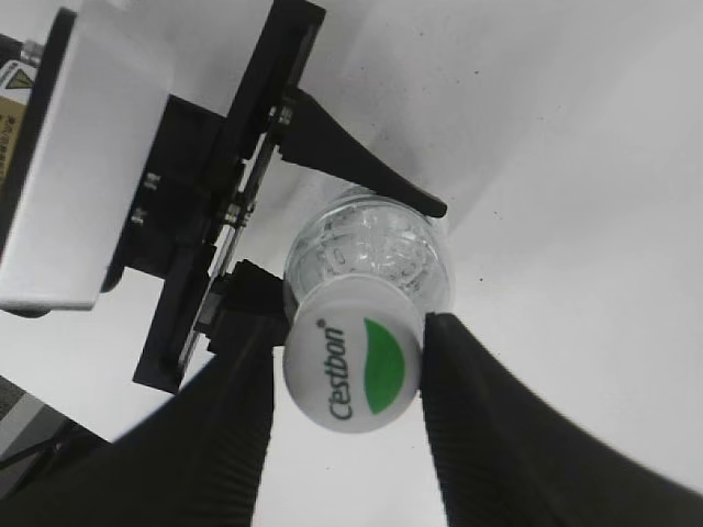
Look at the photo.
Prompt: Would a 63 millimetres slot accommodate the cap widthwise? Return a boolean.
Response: True

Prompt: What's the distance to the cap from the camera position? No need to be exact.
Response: 113 millimetres

